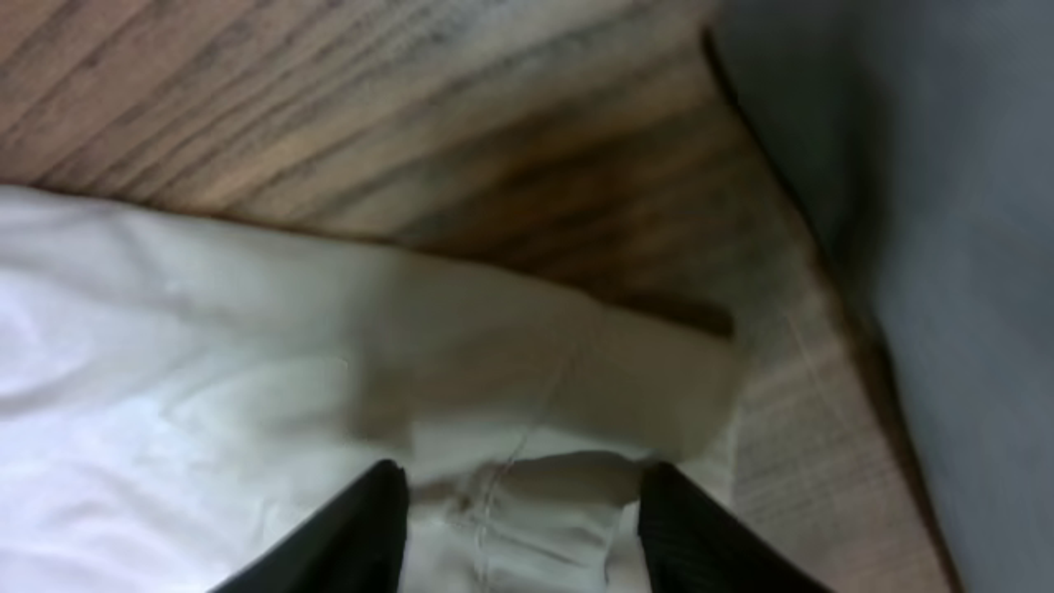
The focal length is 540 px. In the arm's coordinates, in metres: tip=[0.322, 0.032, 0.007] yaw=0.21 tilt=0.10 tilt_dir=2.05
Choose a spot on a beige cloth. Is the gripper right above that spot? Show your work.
Beige cloth: at (236, 359)
Where the gripper would land: (522, 451)
Gap right in the image ≈ -0.058 m
Gap up in the image ≈ 0.016 m
Image right, in the arm's axes = (cos(yaw), sin(yaw)) = (cos(0.21), sin(0.21)) = (0.978, 0.208)
Image up, in the arm's axes = (-sin(yaw), cos(yaw)) = (-0.208, 0.978)
Move = gap right * image right + gap up * image up = -0.058 * (0.978, 0.208) + 0.016 * (-0.208, 0.978) = (-0.060, 0.004) m
Goal = tip + move = (0.322, 0.032) + (-0.060, 0.004) = (0.262, 0.036) m
Length of the move = sqrt((-0.060)^2 + 0.004^2) = 0.060 m
Lined up (within 0.02 m)? 0.060 >= 0.02, so no
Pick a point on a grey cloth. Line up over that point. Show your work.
Grey cloth: at (895, 89)
Where the gripper would land: (522, 451)
Gap right in the image ≈ 0.051 m
Gap up in the image ≈ 0.067 m
Image right, in the arm's axes = (cos(yaw), sin(yaw)) = (cos(0.21), sin(0.21)) = (0.978, 0.208)
Image up, in the arm's axes = (-sin(yaw), cos(yaw)) = (-0.208, 0.978)
Move = gap right * image right + gap up * image up = 0.051 * (0.978, 0.208) + 0.067 * (-0.208, 0.978) = (0.036, 0.076) m
Goal = tip + move = (0.322, 0.032) + (0.036, 0.076) = (0.358, 0.108) m
Length of the move = sqrt(0.036^2 + 0.076^2) = 0.084 m
Lined up to begin with (within 0.02 m)? 0.084 >= 0.02, so no
